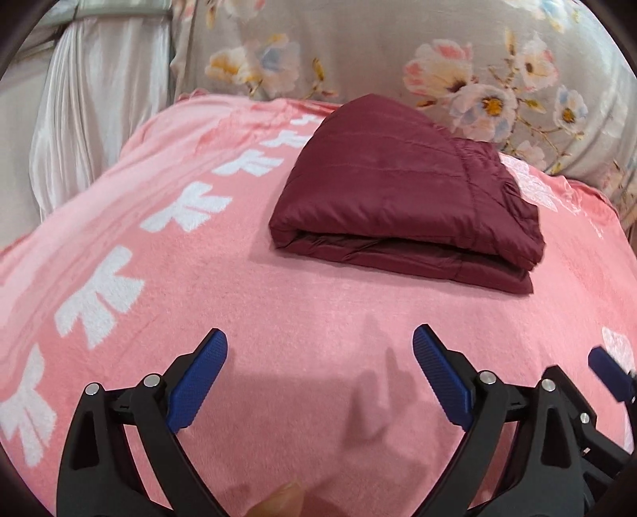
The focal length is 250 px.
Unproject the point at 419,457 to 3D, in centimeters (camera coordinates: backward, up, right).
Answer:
(-8.9, -10.6, 5.3)

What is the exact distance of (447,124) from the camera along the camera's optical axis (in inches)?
20.79

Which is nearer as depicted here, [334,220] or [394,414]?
[394,414]

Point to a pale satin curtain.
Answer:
(95, 119)

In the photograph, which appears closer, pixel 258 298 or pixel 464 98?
pixel 258 298

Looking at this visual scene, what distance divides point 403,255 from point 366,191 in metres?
0.056

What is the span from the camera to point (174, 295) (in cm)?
16.4

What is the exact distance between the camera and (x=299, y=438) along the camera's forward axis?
0.328 ft

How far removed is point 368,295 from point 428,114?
59.1 cm

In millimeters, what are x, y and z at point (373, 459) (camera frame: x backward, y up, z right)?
(-90, -102, 28)

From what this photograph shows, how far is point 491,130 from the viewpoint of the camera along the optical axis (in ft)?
1.626

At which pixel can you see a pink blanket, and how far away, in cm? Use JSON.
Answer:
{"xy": [302, 318], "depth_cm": 15.9}

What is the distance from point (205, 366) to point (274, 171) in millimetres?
314

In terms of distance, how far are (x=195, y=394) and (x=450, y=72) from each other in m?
0.698

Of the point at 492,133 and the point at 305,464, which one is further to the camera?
the point at 492,133

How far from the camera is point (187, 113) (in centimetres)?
45.8

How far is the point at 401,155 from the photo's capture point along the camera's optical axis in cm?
18.9

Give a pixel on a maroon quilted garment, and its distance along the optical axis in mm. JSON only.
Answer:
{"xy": [405, 191], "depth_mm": 163}

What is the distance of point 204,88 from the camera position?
56.0cm

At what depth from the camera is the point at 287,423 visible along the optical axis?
0.106 meters
